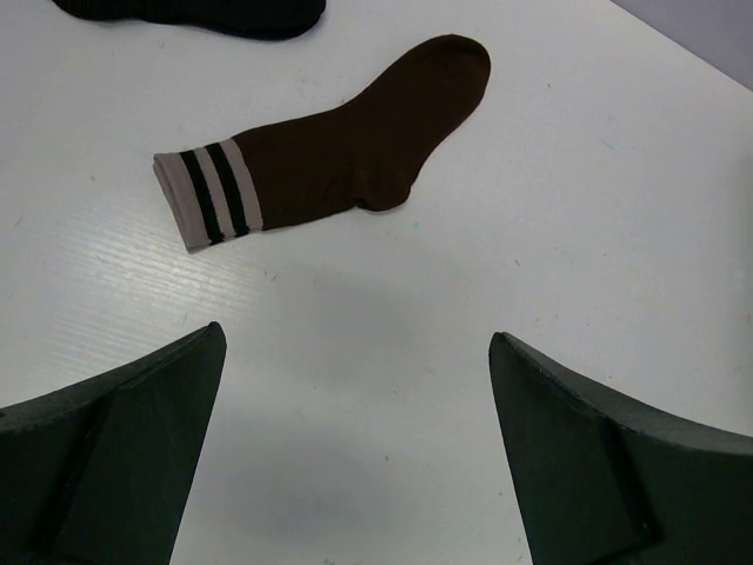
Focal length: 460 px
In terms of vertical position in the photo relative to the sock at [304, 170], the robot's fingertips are further down.
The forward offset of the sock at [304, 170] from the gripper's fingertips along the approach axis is 21.6 cm.
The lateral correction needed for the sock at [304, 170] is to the left.
